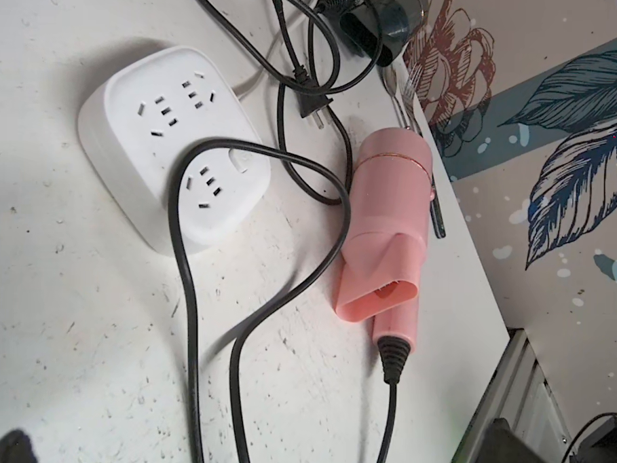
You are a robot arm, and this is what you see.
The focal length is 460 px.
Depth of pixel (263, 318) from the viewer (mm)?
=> Approx. 284 millimetres
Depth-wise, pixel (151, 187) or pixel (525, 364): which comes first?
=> Pixel (151, 187)
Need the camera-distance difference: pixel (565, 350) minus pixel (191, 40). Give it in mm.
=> Approx. 386 millimetres
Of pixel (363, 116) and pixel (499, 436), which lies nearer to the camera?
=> Pixel (499, 436)
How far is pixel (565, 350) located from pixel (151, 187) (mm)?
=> Approx. 661 millimetres
